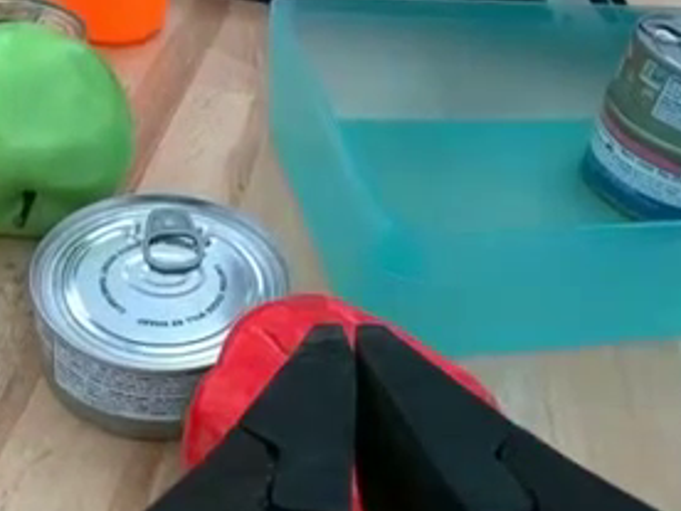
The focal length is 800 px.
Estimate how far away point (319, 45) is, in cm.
39.7
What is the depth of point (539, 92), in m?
0.441
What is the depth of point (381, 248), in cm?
25.4
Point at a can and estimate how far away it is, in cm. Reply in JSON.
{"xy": [156, 265], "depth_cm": 26.7}
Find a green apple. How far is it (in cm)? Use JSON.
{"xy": [25, 114], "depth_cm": 27.4}
